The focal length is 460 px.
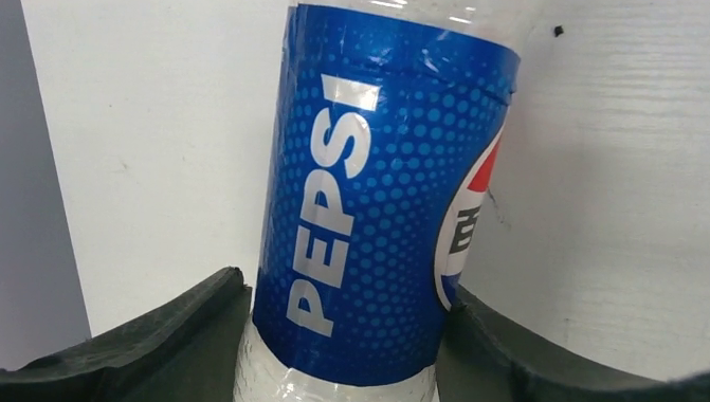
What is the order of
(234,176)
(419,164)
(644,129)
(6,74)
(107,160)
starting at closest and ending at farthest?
(419,164) < (644,129) < (234,176) < (107,160) < (6,74)

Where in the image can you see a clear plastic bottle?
[381,179]

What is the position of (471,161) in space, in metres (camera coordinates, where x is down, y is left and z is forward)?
(-0.008, -0.024, 0.097)

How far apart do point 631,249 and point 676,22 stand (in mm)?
58

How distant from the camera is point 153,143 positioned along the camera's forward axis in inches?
7.15

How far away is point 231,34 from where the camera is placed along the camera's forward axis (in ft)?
0.52

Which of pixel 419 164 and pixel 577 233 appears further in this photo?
pixel 577 233

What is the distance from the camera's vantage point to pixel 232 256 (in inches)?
7.15

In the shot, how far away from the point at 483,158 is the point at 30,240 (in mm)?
239

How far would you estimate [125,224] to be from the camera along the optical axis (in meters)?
0.20

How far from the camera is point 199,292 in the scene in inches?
4.53

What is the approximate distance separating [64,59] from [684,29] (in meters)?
0.21

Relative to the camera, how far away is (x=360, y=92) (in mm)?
90

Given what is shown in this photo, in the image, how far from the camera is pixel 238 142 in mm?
167

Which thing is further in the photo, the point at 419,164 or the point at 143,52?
the point at 143,52

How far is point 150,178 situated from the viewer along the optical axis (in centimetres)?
18.7

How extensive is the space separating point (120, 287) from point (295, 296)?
14.8cm

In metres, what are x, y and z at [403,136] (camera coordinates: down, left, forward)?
(-0.012, -0.009, 0.090)
